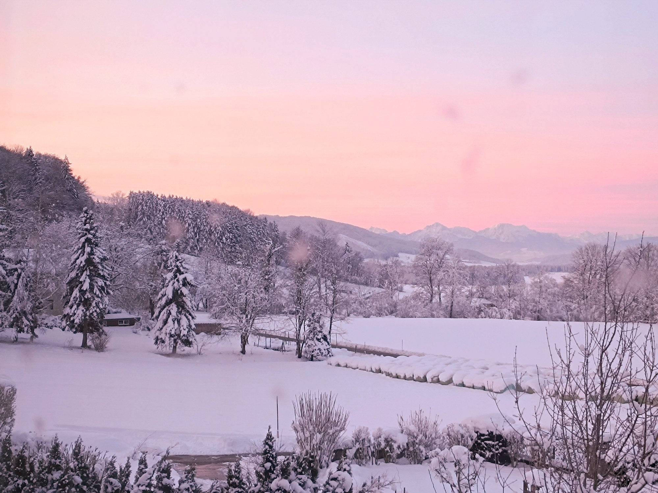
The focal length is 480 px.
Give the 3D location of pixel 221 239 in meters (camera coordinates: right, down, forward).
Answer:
(-17.65, -1.19, 79.06)

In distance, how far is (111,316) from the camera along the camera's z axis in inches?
1759

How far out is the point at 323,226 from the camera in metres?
71.1

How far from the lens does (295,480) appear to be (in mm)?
6887

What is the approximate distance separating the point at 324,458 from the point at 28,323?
91.9 ft

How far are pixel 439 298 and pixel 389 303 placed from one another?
647 cm

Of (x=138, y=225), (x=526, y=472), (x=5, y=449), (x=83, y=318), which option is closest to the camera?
(x=5, y=449)

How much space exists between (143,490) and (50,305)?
40008 mm

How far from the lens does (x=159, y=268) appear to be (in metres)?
46.2

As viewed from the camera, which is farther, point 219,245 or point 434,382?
point 219,245

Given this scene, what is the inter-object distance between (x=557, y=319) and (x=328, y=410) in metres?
51.7

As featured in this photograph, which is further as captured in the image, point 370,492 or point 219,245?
point 219,245

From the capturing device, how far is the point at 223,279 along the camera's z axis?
128ft

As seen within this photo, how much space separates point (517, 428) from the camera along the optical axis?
11.0 metres

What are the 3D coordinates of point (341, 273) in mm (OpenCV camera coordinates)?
(1171, 2524, 44469)

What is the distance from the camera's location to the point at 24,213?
35562 mm

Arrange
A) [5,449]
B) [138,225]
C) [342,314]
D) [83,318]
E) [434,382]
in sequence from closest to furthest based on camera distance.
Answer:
1. [5,449]
2. [434,382]
3. [83,318]
4. [342,314]
5. [138,225]

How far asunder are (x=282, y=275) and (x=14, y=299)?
2181cm

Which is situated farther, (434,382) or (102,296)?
(102,296)

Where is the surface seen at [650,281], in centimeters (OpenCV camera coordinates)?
(2492, 273, 3731)

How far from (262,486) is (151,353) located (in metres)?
28.1

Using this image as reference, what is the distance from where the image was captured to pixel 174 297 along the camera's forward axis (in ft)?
108

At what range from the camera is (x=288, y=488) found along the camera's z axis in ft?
21.9
